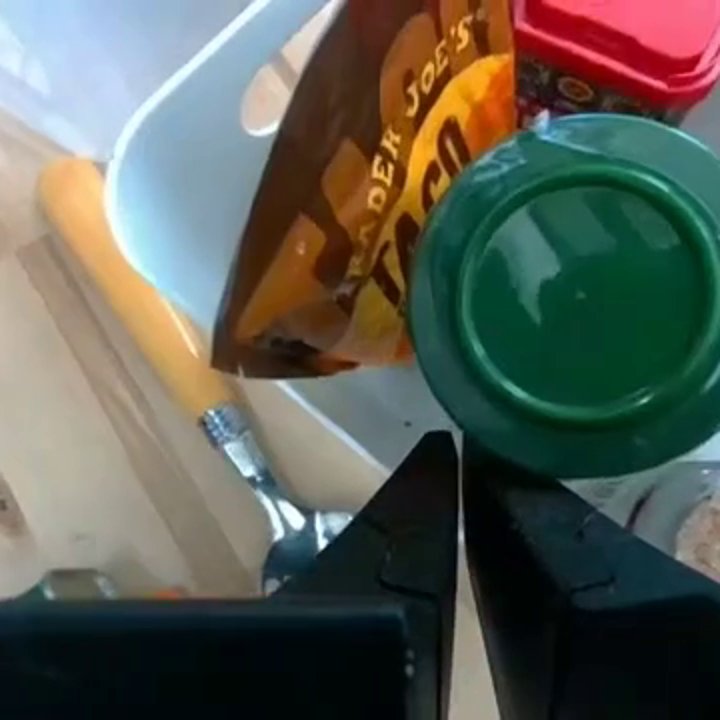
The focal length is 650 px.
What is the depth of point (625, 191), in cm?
8.0
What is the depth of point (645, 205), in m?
0.08
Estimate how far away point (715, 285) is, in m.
0.08
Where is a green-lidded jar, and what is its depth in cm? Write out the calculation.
Position in the image: (597, 299)
Endpoints: (596, 115), (596, 475)
Size in the image = 475 − 115 = 360 px
Physical size ≈ 4.6 cm
Distance from the camera = focal length × physical size ÷ size in the image = 650 × 4.6 ÷ 360 = 8.3 cm
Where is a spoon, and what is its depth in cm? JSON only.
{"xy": [73, 183], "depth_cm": 19.8}
